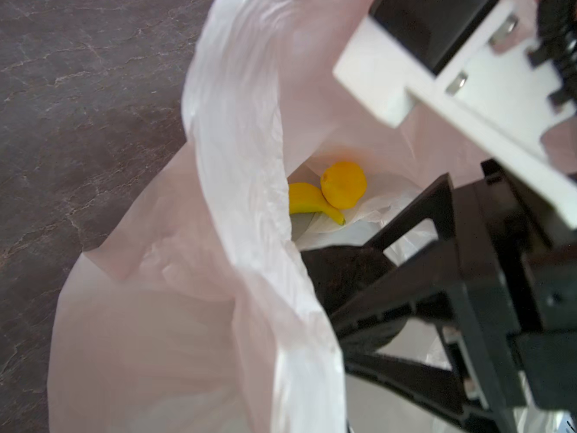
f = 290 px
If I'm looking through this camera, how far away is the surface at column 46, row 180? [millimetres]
322mm

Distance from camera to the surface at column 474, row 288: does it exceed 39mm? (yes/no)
Yes

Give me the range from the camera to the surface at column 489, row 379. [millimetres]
84mm

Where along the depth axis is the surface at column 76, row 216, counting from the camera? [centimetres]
31cm

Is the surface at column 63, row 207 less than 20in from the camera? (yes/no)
Yes

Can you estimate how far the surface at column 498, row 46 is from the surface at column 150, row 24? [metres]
0.49m

